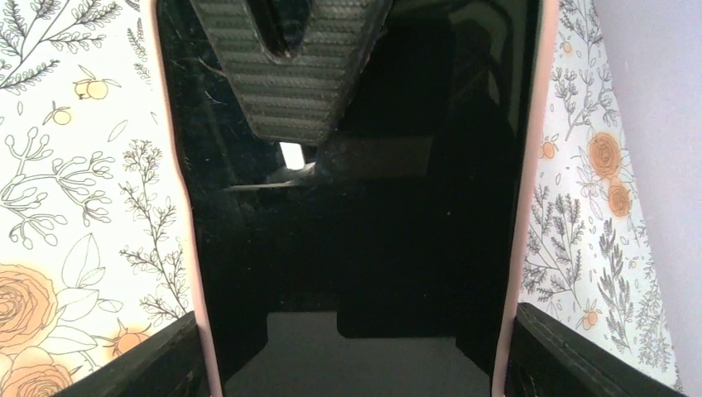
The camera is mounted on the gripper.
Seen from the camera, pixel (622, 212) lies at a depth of 30.3cm.
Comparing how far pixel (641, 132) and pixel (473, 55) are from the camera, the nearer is pixel (473, 55).
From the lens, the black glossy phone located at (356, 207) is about 7.5cm away.
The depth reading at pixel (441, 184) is 7.4cm.
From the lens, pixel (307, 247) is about 7.7cm away.
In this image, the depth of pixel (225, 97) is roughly 7.0cm.
